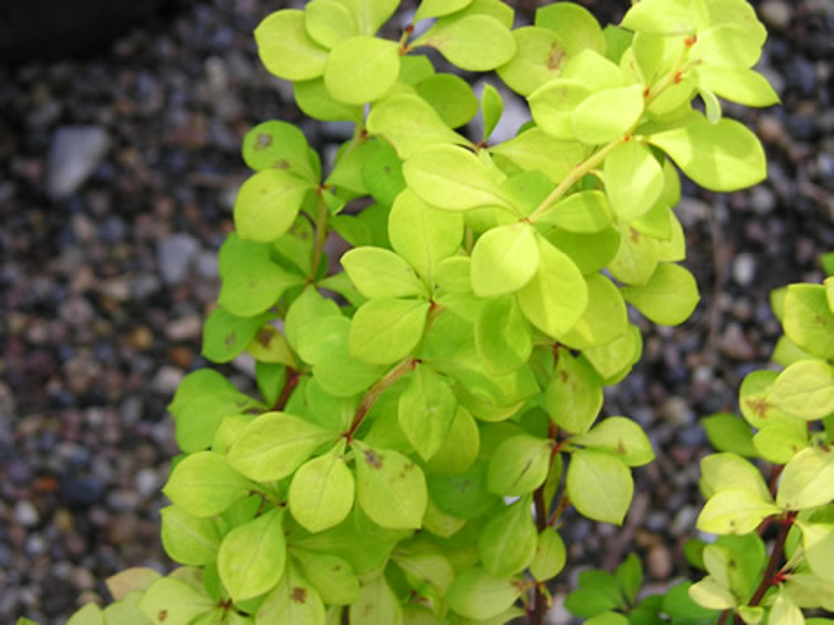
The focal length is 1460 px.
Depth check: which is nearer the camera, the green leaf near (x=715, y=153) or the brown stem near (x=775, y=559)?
green leaf
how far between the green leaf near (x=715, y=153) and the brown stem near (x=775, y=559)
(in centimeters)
11.0
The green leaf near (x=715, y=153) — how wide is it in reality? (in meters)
0.013
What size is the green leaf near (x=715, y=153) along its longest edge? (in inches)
0.9
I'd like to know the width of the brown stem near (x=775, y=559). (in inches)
0.1
